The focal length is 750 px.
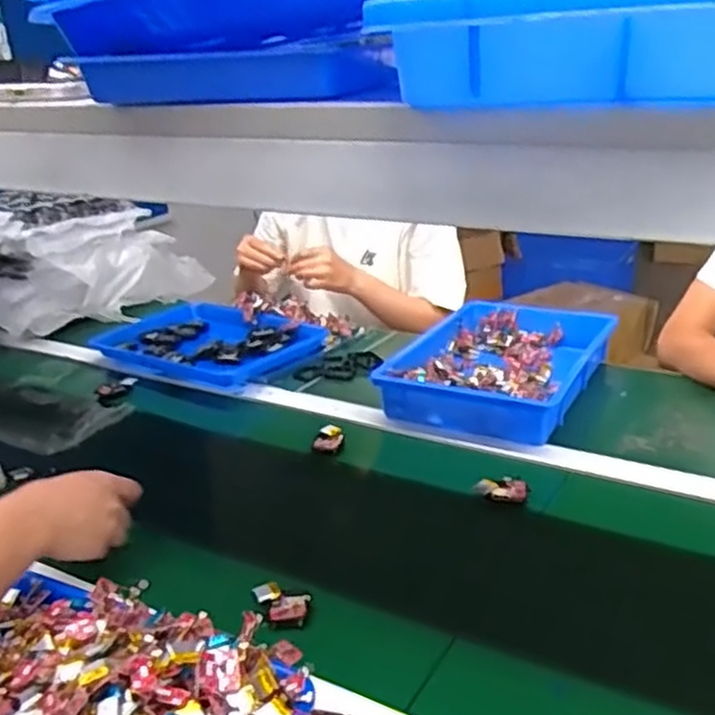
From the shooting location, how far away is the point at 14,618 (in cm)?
61.7

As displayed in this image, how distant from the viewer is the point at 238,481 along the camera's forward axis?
2149mm

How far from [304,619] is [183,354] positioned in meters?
0.615

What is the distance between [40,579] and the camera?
25.41 inches

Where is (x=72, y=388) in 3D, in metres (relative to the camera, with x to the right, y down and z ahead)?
(-0.490, 0.060, 1.322)

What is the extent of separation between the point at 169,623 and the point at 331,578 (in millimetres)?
804

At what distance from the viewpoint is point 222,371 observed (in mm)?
1088

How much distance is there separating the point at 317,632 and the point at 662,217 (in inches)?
17.16

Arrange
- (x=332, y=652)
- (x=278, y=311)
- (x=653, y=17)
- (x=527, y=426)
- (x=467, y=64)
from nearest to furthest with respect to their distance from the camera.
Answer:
(x=653, y=17)
(x=467, y=64)
(x=332, y=652)
(x=527, y=426)
(x=278, y=311)

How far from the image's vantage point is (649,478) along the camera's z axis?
805 millimetres

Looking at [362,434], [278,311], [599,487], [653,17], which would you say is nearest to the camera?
[653,17]

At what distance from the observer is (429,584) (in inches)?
51.08

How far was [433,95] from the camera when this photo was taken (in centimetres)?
34.3

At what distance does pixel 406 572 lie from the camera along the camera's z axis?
1297 millimetres

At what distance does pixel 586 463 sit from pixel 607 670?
58.0 centimetres

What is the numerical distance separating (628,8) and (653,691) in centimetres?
114.4

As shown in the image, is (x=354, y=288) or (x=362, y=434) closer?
(x=362, y=434)

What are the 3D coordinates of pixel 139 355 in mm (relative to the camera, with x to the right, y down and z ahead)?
(-333, 2, 1175)

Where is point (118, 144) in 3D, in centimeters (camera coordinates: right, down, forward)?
(-14.5, -12.8, 48.2)

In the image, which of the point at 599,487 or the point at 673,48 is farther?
the point at 599,487

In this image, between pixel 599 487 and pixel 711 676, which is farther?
pixel 711 676

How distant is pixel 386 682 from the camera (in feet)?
1.817

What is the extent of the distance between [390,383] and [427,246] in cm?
45.8
